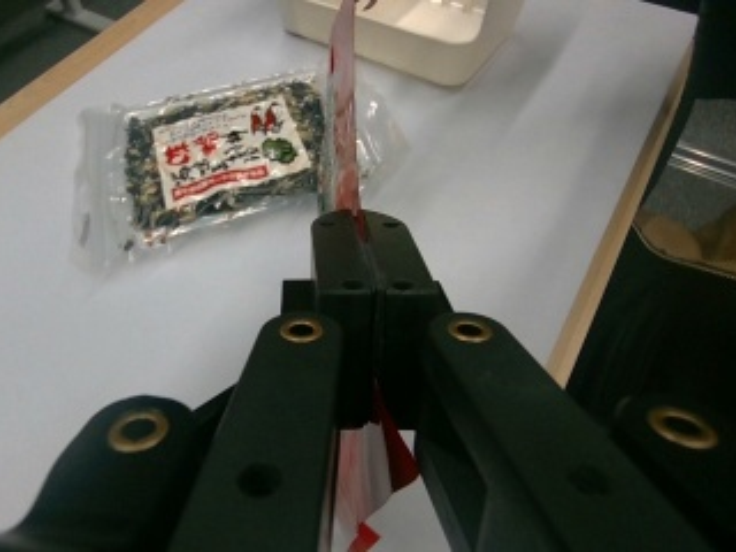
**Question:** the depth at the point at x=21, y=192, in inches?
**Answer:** About 15.8 in

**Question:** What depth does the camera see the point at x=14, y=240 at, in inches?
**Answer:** About 14.7 in

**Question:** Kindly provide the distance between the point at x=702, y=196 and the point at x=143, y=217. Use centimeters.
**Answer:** About 134.9 cm

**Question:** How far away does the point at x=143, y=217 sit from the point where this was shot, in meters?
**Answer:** About 0.370 m

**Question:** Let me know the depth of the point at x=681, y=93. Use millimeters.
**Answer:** About 473 mm

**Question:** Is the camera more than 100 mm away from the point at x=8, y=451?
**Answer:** Yes

